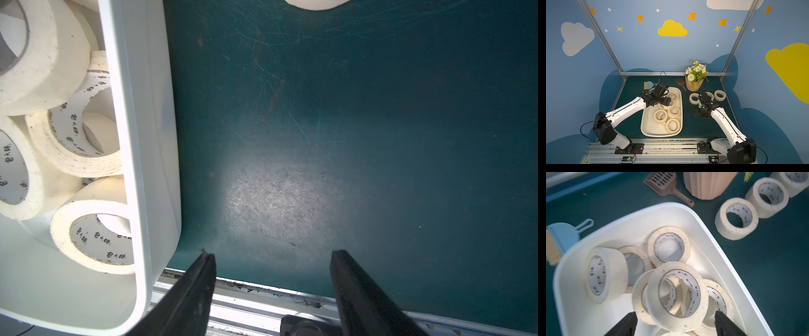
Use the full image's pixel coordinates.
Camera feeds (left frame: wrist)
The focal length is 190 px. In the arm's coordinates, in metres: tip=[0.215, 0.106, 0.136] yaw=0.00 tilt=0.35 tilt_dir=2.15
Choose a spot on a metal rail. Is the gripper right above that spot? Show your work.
Metal rail: at (262, 294)
Spot straight below the gripper: (290, 189)
Gap right in the image ≈ -0.034 m
Gap up in the image ≈ -0.144 m
Image right, in the arm's axes = (cos(yaw), sin(yaw)) = (cos(0.00), sin(0.00)) = (1.000, 0.000)
Image up, in the arm's axes = (-sin(yaw), cos(yaw)) = (0.000, 1.000)
Move = gap right × image right + gap up × image up = -0.034 × (1.000, 0.000) + (-0.144) × (0.000, 1.000) = (-0.034, -0.144) m
Goal = tip + move = (0.215, 0.106) + (-0.034, -0.144) = (0.181, -0.038) m
Length of the move = √((-0.034)² + (-0.144)²) = 0.148 m
Lined up (within 0.02 m)? 0.148 ≥ 0.02, so no
